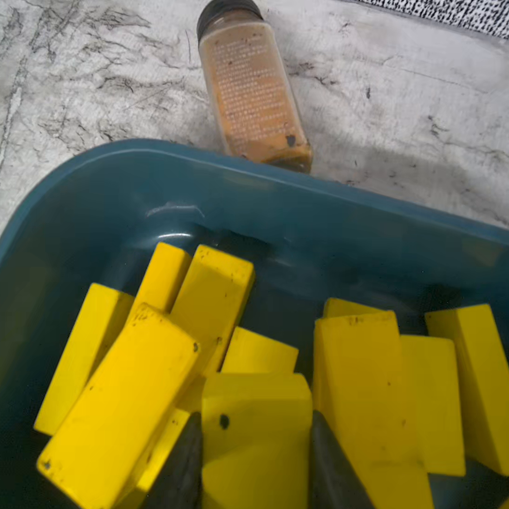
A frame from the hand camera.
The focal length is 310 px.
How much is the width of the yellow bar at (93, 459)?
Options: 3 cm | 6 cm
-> 3 cm
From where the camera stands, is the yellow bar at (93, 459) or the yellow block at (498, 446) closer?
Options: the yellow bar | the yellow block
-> the yellow bar
